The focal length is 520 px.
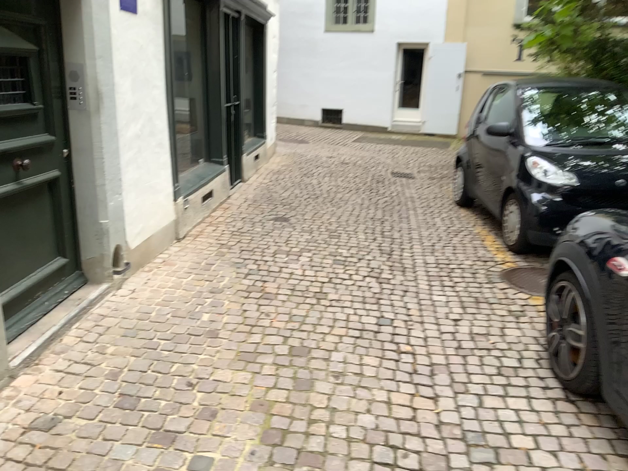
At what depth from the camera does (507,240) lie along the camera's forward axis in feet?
16.0

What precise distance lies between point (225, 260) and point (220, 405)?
6.24ft

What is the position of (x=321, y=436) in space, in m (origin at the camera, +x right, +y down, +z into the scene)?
(0.05, 0.86, 2.24)

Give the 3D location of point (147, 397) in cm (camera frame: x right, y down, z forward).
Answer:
(-75, 75, 244)

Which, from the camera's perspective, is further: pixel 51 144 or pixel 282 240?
pixel 282 240

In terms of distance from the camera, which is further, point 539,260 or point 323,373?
point 539,260

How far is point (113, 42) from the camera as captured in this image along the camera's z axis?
313 cm

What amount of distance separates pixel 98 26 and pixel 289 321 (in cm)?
207

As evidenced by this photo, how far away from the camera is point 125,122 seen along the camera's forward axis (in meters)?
3.39

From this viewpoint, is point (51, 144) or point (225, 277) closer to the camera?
point (51, 144)

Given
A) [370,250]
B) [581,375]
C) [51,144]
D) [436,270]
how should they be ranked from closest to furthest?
[581,375] < [51,144] < [436,270] < [370,250]

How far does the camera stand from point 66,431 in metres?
2.19

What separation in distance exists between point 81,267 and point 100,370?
2.97ft

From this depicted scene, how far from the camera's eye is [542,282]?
408 centimetres

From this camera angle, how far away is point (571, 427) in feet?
7.73

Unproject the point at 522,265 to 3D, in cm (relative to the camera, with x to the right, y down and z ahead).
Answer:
(180, 25, 443)

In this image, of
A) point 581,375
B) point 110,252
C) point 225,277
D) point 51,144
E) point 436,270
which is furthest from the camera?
point 436,270

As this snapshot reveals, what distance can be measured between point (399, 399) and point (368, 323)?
0.80 m

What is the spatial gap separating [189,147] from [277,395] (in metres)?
2.92

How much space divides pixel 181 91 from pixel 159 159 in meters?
0.76

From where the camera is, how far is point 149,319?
318 centimetres

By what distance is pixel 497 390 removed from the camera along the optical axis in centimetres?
264

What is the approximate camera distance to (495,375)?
2777 mm
